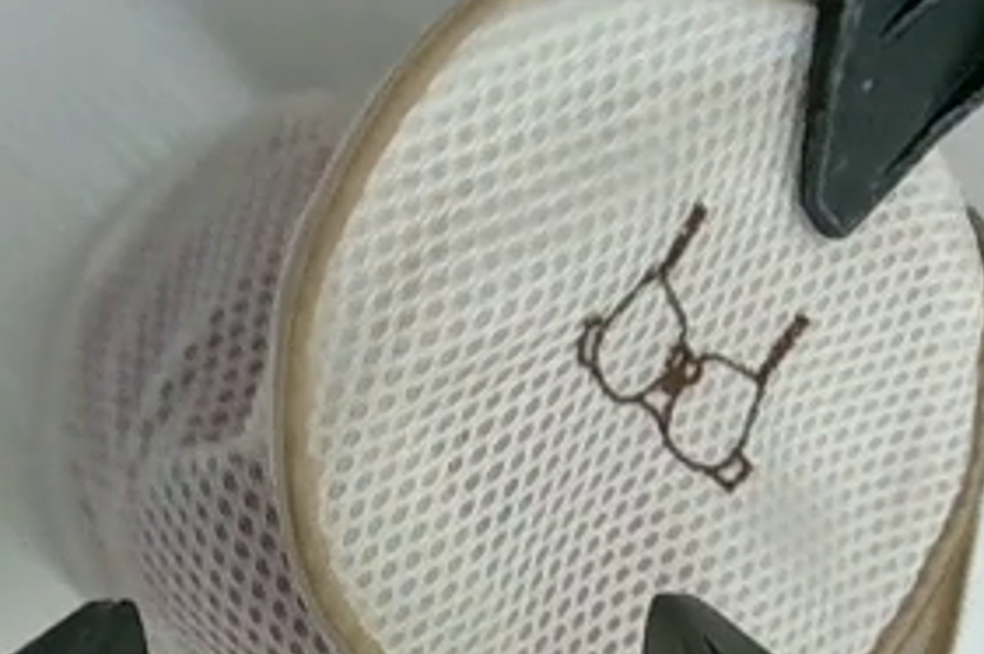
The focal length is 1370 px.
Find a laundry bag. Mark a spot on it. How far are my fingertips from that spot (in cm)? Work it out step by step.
Where the fingertips would meet: at (390, 636), depth ≈ 14.9 cm
Laundry bag: at (484, 354), depth ≈ 24.4 cm
Ahead = object depth − fingertip depth = 24.4 − 14.9 = 9.5 cm
Right of the fingertips ≈ 1.7 cm
Down from the fingertips ≈ -3.8 cm
Distance = √(ahead² + right² + down²) = √(9.5² + 1.7² + (-3.8)²) = 10.4 cm
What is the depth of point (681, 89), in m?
0.250
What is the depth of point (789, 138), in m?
0.264
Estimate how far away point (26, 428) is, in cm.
31.0
